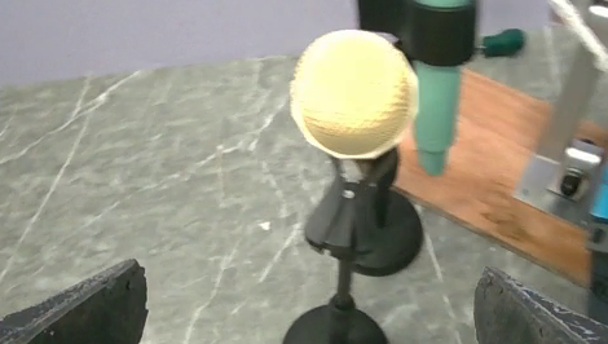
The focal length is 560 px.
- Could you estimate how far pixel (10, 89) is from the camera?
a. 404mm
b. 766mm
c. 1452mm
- b
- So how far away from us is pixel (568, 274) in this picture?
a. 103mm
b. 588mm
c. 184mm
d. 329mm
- b
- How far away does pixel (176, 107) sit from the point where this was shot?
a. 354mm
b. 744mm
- b
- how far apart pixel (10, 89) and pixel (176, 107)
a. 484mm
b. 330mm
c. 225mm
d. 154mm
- c
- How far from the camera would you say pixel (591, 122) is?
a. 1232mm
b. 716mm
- b
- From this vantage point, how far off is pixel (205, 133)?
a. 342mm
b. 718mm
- b
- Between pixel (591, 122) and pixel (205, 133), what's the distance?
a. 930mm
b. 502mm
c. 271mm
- b
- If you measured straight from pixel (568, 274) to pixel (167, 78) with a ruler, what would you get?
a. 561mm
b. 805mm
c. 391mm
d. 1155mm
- a
